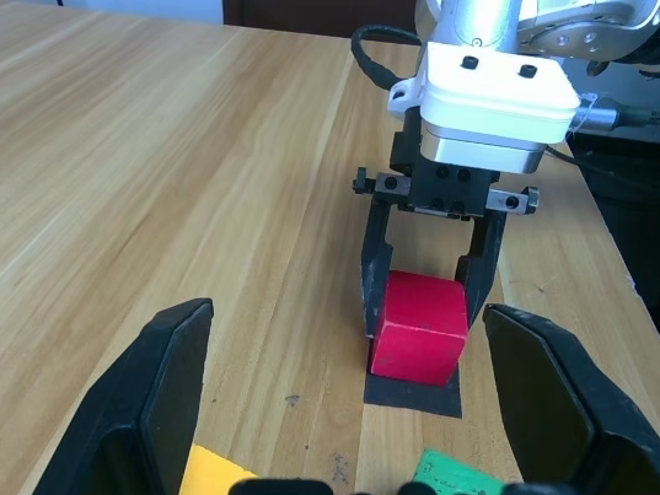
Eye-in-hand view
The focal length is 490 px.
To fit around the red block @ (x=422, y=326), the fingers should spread 1.7 inches.
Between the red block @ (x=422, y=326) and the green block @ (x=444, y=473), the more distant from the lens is the red block.
